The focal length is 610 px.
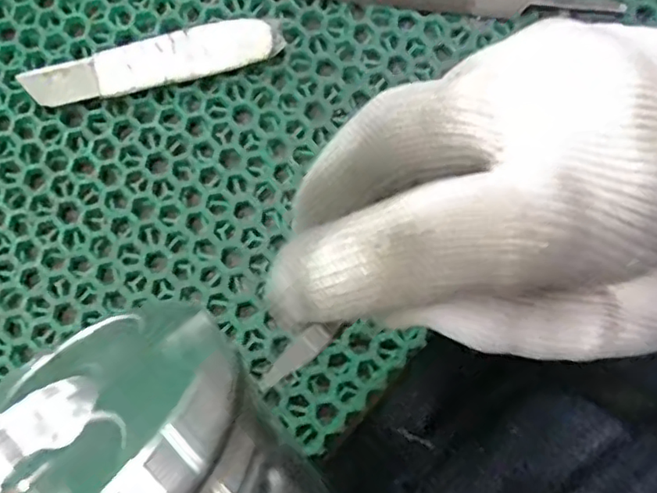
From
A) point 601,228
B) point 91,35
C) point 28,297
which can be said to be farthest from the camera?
point 91,35

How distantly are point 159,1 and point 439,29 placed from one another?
12.7 cm

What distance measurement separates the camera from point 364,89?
0.277m

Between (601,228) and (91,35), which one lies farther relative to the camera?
(91,35)

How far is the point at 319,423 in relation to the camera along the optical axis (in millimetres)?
240

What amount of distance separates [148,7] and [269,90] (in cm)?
6.8

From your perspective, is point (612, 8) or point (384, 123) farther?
point (612, 8)

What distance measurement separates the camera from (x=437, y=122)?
124 millimetres

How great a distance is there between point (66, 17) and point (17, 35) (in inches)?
0.91

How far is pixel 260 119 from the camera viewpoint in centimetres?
27.0

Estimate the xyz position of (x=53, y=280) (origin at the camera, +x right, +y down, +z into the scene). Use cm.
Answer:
(-11.4, 1.4, 24.7)

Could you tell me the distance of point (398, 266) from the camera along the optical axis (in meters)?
0.117

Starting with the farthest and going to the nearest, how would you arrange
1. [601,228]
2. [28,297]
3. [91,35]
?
[91,35] → [28,297] → [601,228]

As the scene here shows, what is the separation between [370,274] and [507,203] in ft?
0.092

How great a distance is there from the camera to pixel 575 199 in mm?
115

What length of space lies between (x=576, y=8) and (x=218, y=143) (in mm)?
172

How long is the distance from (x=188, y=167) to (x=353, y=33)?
9.7 cm

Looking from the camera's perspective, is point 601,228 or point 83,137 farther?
point 83,137

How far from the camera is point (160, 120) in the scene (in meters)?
0.265

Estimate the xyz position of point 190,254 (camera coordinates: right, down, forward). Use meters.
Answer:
(-0.058, 0.003, 0.254)

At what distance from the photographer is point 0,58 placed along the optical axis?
26.7 centimetres

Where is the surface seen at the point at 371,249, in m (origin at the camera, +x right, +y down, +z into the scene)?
(0.008, 0.001, 0.118)

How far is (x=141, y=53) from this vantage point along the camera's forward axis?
0.263 metres
